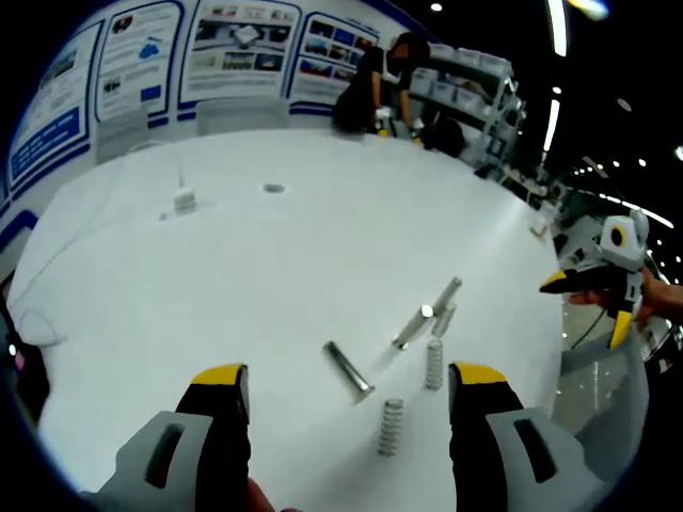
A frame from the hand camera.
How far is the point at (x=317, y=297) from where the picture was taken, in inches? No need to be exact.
9 inches.
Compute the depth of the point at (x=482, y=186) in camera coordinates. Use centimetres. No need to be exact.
The point at (x=482, y=186) sits about 99 centimetres away.
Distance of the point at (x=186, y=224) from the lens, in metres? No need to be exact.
It's roughly 0.27 metres from the lens.
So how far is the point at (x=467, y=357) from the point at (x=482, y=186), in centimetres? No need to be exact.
Estimated: 110 centimetres.
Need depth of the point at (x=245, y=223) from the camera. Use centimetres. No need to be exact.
Roughly 30 centimetres.
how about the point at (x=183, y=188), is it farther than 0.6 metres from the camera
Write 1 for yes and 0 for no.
0
